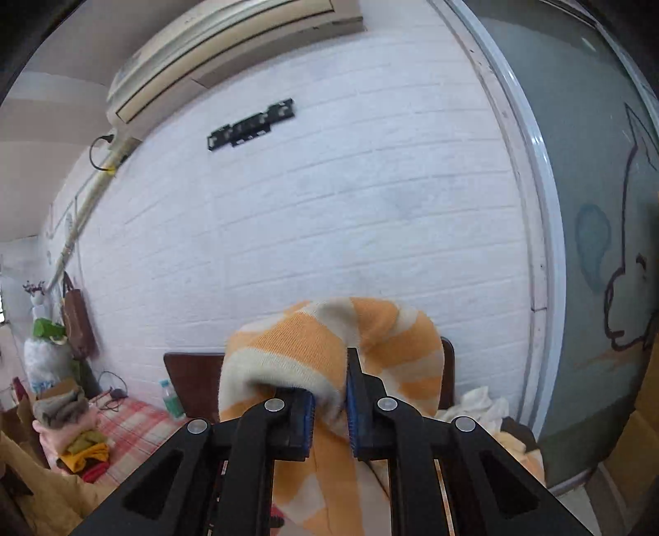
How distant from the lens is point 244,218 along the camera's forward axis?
546 mm

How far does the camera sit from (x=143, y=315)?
70.2 cm

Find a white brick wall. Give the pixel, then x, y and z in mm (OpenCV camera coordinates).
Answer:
[309,231], at (-47, -120, 522)

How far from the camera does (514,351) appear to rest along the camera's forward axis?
0.506 metres

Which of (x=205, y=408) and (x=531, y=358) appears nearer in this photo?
(x=531, y=358)

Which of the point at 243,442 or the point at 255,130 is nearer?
the point at 243,442

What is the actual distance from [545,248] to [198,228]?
865mm

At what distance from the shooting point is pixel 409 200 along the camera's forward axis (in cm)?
47.2

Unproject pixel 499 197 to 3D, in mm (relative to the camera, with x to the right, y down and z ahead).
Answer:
(362, -195, 435)

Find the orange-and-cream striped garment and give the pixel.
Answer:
(329, 342)

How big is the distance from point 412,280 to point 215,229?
0.478m

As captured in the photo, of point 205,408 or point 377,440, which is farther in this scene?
point 205,408

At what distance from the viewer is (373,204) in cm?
48.6

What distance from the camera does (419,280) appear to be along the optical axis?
0.509 m

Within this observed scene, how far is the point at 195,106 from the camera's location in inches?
20.27

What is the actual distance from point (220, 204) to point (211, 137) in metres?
0.195

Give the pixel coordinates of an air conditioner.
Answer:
(222, 45)

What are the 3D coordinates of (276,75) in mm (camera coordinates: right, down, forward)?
(-137, -529, 455)

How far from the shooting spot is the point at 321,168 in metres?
0.488

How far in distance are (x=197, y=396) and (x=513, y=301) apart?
3.107 feet
